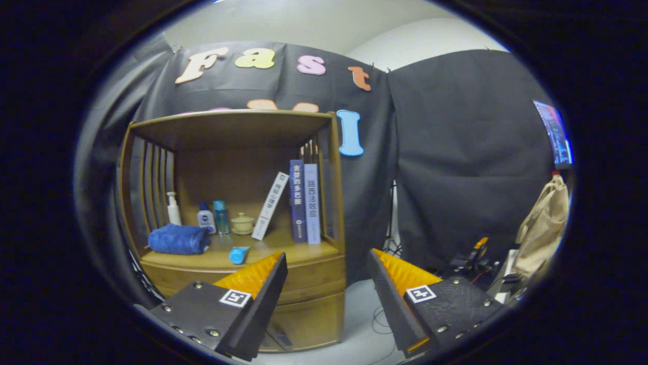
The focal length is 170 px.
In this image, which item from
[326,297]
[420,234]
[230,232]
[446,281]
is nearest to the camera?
[446,281]

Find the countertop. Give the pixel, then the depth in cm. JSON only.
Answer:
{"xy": [209, 260], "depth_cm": 30.2}

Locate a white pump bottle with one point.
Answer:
[172,208]

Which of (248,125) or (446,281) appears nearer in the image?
(446,281)

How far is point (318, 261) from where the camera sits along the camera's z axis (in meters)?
0.35

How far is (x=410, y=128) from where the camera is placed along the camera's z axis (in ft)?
3.31

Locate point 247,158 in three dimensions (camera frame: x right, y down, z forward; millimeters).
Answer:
(-311, -115, 640)

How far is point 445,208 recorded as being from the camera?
0.76 metres

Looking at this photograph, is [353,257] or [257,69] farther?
[353,257]

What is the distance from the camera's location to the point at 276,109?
735 mm

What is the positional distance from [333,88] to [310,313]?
1237mm

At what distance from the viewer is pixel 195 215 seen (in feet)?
1.75

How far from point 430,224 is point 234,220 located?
1.01 meters

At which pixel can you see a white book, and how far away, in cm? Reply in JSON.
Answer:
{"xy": [269, 206], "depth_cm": 49.3}

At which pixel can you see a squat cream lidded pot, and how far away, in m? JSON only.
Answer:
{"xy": [243, 223], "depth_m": 0.515}

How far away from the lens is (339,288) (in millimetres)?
365

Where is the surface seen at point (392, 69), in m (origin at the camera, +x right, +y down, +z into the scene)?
(0.638, -1.254, 1.183)

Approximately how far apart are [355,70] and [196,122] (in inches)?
48.83

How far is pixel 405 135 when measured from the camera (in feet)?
3.43

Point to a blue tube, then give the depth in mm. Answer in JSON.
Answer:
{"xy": [238, 254], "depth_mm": 304}

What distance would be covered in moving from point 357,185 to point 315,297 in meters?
0.68

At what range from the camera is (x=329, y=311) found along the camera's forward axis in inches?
13.73

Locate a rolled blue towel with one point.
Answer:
(178, 239)
